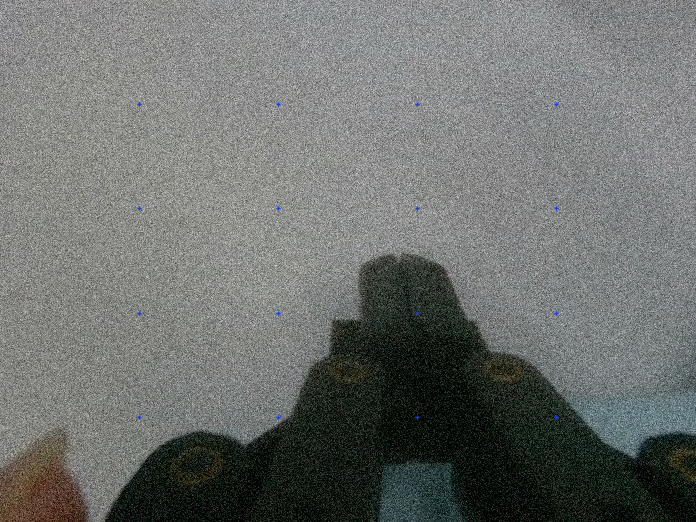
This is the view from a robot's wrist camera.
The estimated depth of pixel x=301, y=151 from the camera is 14.8 centimetres.
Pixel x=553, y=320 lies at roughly 12.8 centimetres from the camera.
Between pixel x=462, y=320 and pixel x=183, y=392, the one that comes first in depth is pixel x=462, y=320.
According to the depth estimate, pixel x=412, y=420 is 7.8 centimetres from the camera.
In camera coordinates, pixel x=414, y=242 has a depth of 13.7 centimetres.
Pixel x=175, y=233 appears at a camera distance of 14.1 centimetres.
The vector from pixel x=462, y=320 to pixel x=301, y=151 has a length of 8.8 centimetres.
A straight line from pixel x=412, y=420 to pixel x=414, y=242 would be 6.7 centimetres long.
